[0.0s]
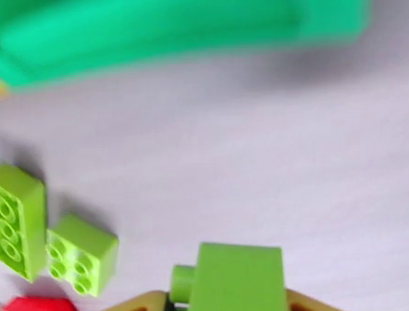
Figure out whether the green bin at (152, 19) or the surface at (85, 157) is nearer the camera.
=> The green bin at (152, 19) is the nearer one.
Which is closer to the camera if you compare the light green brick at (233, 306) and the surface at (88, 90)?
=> The light green brick at (233, 306) is nearer.
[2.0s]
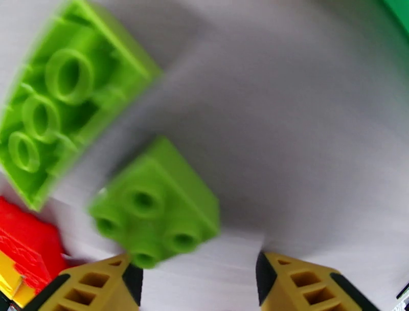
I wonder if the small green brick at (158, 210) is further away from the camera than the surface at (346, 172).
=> Nope
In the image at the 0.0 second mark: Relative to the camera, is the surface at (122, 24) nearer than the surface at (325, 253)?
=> Yep
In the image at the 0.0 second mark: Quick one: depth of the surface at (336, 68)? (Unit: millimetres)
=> It's about 122 millimetres away.
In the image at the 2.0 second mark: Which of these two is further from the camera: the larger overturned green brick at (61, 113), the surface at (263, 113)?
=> The surface at (263, 113).
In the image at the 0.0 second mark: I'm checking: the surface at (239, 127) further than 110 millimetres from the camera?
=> Yep
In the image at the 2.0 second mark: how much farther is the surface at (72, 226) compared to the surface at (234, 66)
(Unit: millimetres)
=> By about 28 millimetres.
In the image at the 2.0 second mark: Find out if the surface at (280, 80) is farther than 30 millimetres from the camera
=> Yep
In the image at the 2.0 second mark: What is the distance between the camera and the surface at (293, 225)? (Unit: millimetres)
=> I'd say 82 millimetres.
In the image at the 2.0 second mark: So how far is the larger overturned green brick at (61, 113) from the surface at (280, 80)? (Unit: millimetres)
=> Roughly 64 millimetres.
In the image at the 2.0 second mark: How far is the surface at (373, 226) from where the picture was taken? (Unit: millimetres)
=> Around 85 millimetres.
